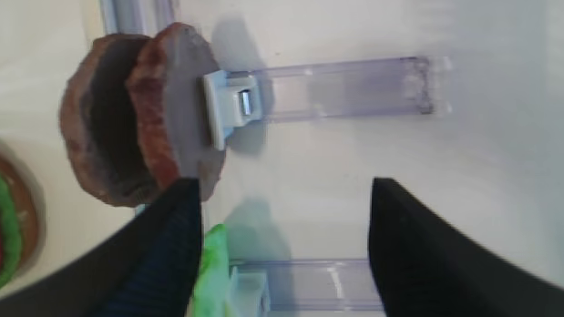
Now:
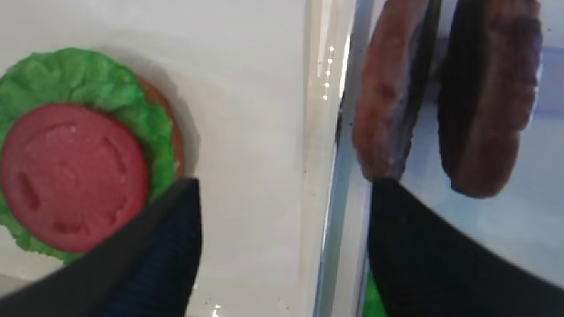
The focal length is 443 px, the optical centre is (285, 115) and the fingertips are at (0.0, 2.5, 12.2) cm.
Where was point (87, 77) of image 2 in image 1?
out of view
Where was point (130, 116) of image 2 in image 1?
out of view
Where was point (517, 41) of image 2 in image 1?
[141, 96]
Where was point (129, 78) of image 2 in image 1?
out of view
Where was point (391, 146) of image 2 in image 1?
[97, 181]
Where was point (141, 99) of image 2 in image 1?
out of view
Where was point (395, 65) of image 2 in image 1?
[73, 126]
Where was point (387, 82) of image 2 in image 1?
[72, 138]
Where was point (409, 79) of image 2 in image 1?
[90, 133]
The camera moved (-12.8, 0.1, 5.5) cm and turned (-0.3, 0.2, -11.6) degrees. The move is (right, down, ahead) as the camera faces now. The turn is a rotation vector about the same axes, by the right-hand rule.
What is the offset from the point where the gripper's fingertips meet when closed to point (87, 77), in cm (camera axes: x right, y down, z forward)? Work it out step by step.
In image 1: out of view, so can't triangulate
Estimated depth ~ 24.4 cm
Right of the camera = (x - centre x) * depth / focal length = (87 - 285) * 24.4 / 443 = -10.9 cm
Down from the camera = (y - centre y) * depth / focal length = (77 - 115) * 24.4 / 443 = -2.1 cm
Offset = (right, down, depth) - fingertips = (-10.9, -2.1, 24.4) - (0.0, 2.5, 12.2) = (-10.9, -4.6, 12.2) cm
Between the fingers? no
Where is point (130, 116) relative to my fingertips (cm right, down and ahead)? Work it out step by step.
In image 1: out of view, so can't triangulate
Estimated depth ~ 24.1 cm
Right of the camera = (x - centre x) * depth / focal length = (130 - 285) * 24.1 / 443 = -8.4 cm
Down from the camera = (y - centre y) * depth / focal length = (116 - 115) * 24.1 / 443 = 0.1 cm
Offset = (right, down, depth) - fingertips = (-8.4, 0.1, 24.1) - (0.0, 2.5, 12.2) = (-8.4, -2.4, 11.9) cm
Between the fingers? no
